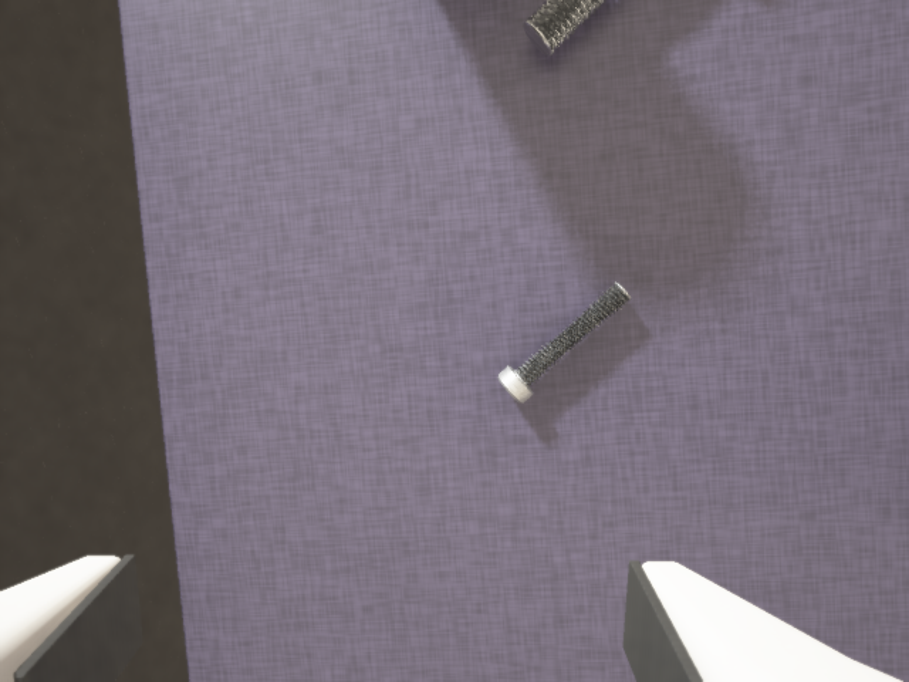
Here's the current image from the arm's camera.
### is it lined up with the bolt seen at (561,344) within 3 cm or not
Nope

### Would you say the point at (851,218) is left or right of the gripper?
Right

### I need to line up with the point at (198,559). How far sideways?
12.9 cm left

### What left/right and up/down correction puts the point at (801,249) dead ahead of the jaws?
17.8 cm right; 4.2 cm up

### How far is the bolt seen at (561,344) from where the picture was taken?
31.2 cm

